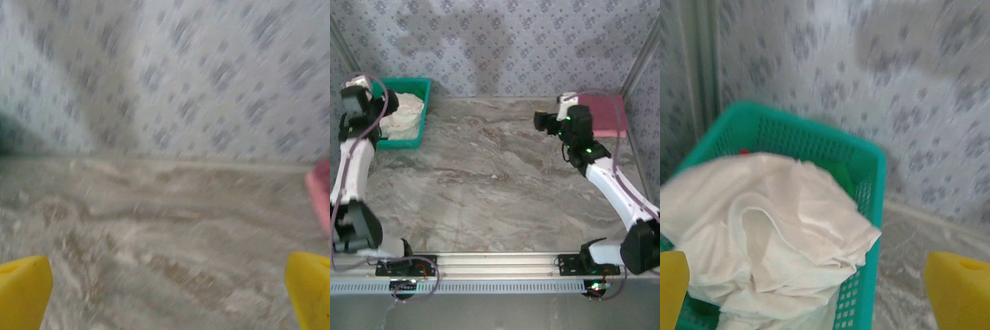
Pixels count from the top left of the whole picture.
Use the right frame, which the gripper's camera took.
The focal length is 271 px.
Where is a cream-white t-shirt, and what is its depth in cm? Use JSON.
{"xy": [764, 233], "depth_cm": 26.7}
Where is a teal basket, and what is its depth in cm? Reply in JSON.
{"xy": [785, 127], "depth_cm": 44.3}
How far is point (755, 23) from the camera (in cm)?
36.3
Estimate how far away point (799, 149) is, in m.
0.47
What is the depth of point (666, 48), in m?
0.34
